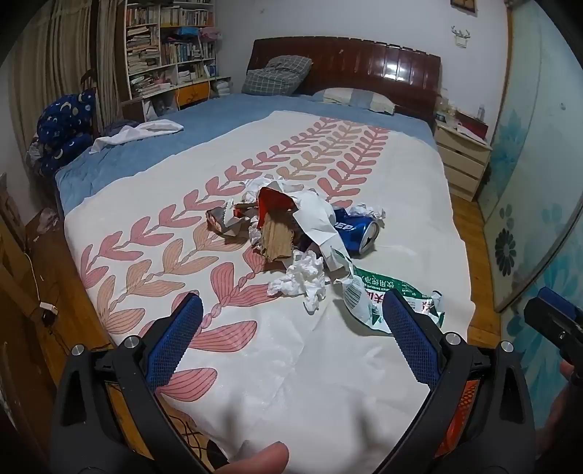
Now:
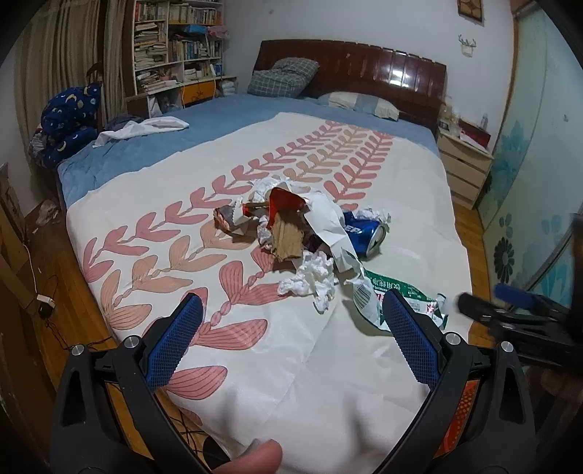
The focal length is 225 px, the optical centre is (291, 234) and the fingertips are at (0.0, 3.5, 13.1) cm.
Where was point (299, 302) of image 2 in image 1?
[289, 302]
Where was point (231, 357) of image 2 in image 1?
[221, 360]
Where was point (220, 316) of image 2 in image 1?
[211, 319]
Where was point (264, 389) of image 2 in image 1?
[253, 392]
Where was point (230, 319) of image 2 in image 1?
[220, 321]
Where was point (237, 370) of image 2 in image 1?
[226, 372]
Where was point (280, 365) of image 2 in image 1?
[269, 368]
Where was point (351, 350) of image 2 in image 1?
[342, 351]
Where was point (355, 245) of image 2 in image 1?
[346, 243]
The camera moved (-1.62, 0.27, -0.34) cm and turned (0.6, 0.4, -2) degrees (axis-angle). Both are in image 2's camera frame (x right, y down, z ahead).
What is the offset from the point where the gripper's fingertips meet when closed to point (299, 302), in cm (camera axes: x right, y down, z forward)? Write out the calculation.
In image 1: (289, 302)
Lens distortion: small
Without the rotation = (289, 302) rotated by (-0.6, -0.4, 2) degrees = (285, 304)
Parallax in x = 285 − 299 = -14 px
Pixels from centre = 285 − 291 = -6 px
Depth = (focal length × move right − pixels from centre × move ahead) ÷ parallax = (225 × (-1.62) − (-6) × (-0.34)) ÷ (-14) = (-364.5 − 2.04) ÷ (-14) = -366.54 ÷ (-14) = 26.2 cm
Right of the camera ≈ 1.0 cm
Down from the camera ≈ 8.1 cm
From the fingertips = (right, down, depth) − fingertips = (1.0, 8.1, 26.2) − (0.0, 3.5, 13.1) = (1.0, 4.6, 13.1) cm
Between the fingers? no
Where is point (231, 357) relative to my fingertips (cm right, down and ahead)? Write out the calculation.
In image 1: (221, 360)
Lens distortion: too large to triangulate
Depth by eye ≈ 18.9 cm
Right of the camera ≈ -5.8 cm
Down from the camera ≈ 12.0 cm
From the fingertips = (right, down, depth) − fingertips = (-5.8, 12.0, 18.9) − (0.0, 3.5, 13.1) = (-5.8, 8.5, 5.8) cm
Between the fingers? no
